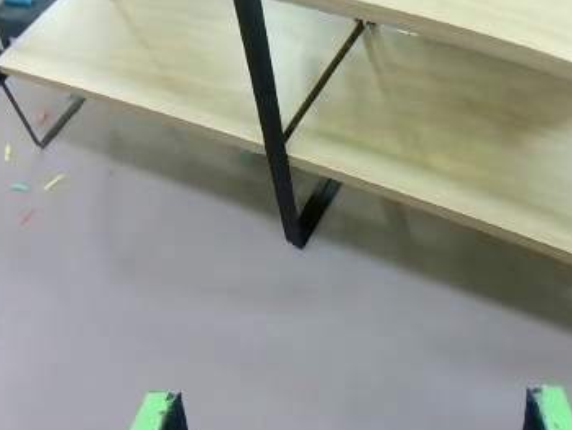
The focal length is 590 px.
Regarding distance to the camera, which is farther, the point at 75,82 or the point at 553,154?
the point at 75,82

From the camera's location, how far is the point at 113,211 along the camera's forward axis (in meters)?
0.713

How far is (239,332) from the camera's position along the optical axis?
60.4 cm

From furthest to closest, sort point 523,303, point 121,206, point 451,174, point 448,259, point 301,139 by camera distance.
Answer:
point 121,206 → point 448,259 → point 523,303 → point 301,139 → point 451,174

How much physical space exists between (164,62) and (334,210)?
251 millimetres

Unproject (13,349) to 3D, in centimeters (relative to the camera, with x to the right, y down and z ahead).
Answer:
(-31.9, 15.0, 62.7)

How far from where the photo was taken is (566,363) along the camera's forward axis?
0.536 m

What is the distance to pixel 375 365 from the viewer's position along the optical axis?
1.857 ft

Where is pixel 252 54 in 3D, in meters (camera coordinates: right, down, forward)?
(-0.026, -0.118, 0.425)

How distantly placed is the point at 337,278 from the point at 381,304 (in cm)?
5.6

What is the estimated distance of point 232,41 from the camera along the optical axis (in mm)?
620

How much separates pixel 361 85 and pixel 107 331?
37.4 centimetres

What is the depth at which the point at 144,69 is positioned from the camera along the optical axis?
611 millimetres

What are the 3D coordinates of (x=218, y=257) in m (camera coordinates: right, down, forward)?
(-0.076, 0.047, 0.658)

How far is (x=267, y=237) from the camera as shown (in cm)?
66.4

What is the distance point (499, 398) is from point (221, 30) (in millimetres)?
484

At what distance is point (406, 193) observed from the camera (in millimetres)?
479

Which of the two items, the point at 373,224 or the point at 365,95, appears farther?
the point at 373,224

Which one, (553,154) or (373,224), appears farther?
(373,224)

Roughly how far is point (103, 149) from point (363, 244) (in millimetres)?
374

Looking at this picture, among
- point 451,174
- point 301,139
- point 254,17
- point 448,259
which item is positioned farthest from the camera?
point 448,259

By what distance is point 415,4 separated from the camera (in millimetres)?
339

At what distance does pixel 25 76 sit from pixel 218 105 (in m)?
0.264
